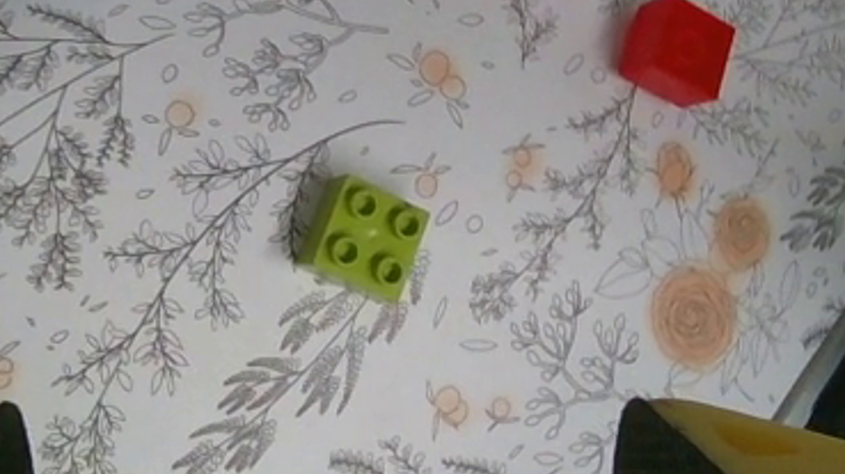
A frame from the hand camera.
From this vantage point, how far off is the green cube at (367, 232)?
approximately 28.4 cm

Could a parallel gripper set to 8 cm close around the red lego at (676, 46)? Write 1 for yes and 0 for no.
1

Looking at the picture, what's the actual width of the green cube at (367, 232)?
approximately 3.5 cm

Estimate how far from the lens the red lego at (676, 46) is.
approximately 32.6 cm

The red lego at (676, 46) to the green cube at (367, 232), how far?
approximately 13.9 cm

